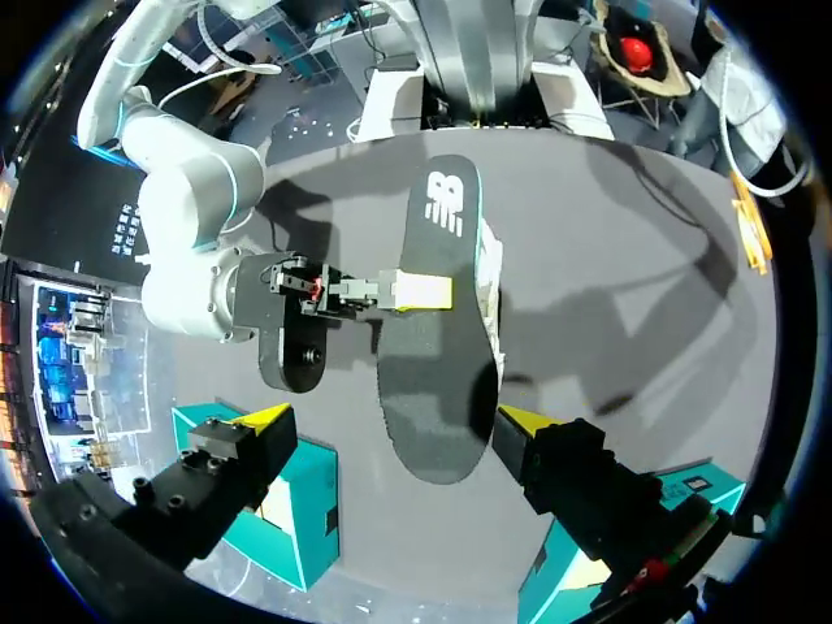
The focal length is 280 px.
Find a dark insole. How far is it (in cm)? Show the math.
Pixel: (437, 369)
Endpoints: (384, 319), (481, 319)
Size in pixels = 481 - 384 = 97 px
Physical size ≈ 7.1 cm
Depth = focal length × physical size / size in pixels = 280 × 7.1 / 97 = 20.5 cm
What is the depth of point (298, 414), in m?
0.47
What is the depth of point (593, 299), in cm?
34.3
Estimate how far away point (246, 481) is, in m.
0.06
